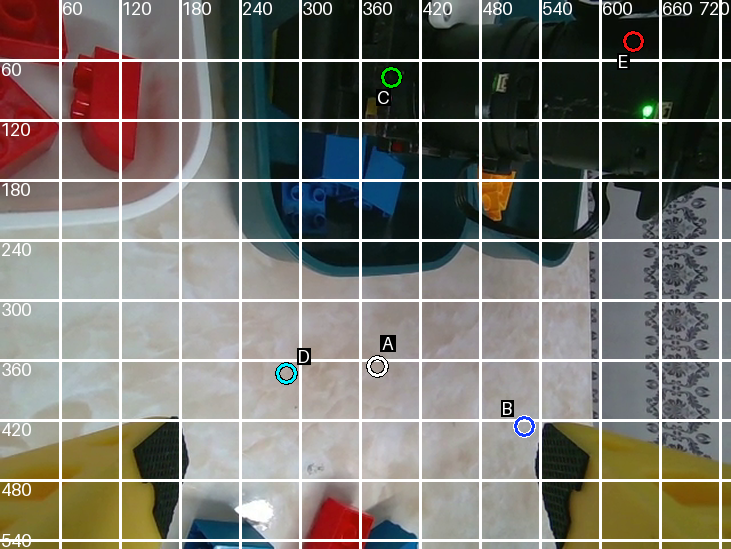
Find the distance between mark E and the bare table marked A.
~25.7 cm
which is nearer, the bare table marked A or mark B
The bare table marked A
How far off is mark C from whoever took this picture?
~18.9 cm
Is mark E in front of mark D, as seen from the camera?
Yes
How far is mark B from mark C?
~41.4 cm
